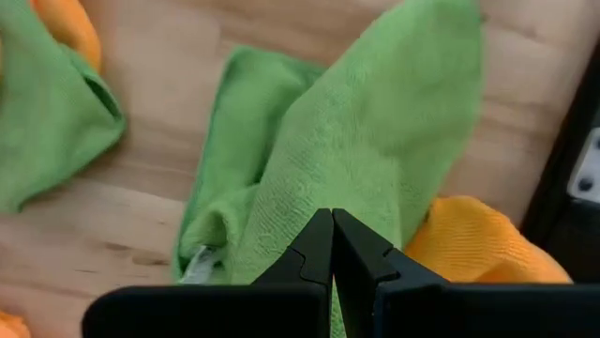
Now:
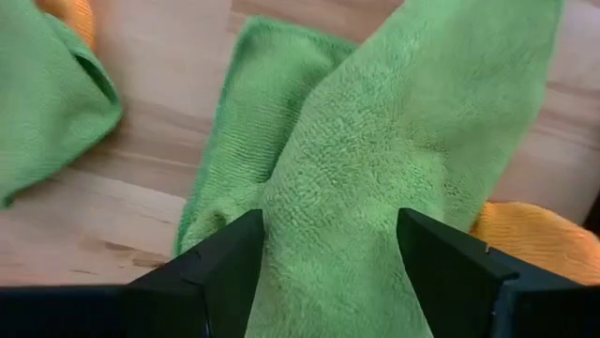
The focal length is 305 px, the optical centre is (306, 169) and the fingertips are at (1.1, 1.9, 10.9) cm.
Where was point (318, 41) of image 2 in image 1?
[293, 66]
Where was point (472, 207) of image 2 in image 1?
[423, 201]
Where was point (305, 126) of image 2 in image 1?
[285, 136]
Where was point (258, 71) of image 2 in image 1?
[243, 90]
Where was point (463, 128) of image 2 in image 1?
[414, 135]
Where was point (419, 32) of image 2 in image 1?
[371, 60]
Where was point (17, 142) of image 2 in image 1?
[33, 154]
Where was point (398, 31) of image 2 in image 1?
[355, 59]
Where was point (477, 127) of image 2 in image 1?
[425, 134]
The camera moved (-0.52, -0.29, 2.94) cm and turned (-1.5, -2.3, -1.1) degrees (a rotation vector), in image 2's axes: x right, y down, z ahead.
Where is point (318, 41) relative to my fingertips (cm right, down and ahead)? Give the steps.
Match in image 1: (293, 66)
Lens distortion: small
With the camera's turn undone = (293, 66) rotated by (1.5, 2.3, 1.1) degrees = (307, 57)
Disparity in y = 57 - 41 = 16 px
Pixels from centre = 57 - 169 = -112 px
Depth = (focal length * move down - pixels from centre * move ahead) / disparity = (305 * (-0.29) - (-112) * 2.94) / 16 = (-88.45 - (-329.28)) / 16 = 240.83 / 16 = 15.1 cm
Right of the camera = (x - centre x) * depth / focal length = (318 - 306) * 15.1 / 305 = 0.6 cm
Down from the camera = (y - centre y) * depth / focal length = (41 - 169) * 15.1 / 305 = -6.3 cm
From the fingertips = (right, down, depth) - fingertips = (0.6, -6.3, 15.1) - (1.1, 1.9, 10.9) = (-0.5, -8.2, 4.2) cm
Between the fingers? no
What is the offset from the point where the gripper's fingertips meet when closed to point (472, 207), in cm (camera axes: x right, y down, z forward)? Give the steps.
Match in image 1: (423, 201)
Lens distortion: small
With the camera's turn undone = (423, 201) rotated by (1.5, 2.3, 1.1) degrees = (436, 196)
Disparity in x = 436 - 472 = -36 px
Pixels from centre = 436 - 306 = 130 px
Depth = (focal length * move right - pixels from centre * move ahead) / disparity = (305 * (-0.52) - 130 * 2.94) / (-36) = (-158.6 - 382.2) / (-36) = -540.8 / (-36) = 15.0 cm
Right of the camera ~ 8.3 cm
Down from the camera ~ 1.8 cm
From the fingertips = (right, down, depth) - fingertips = (8.3, 1.8, 15.0) - (1.1, 1.9, 10.9) = (7.2, -0.1, 4.1) cm
Between the fingers? no
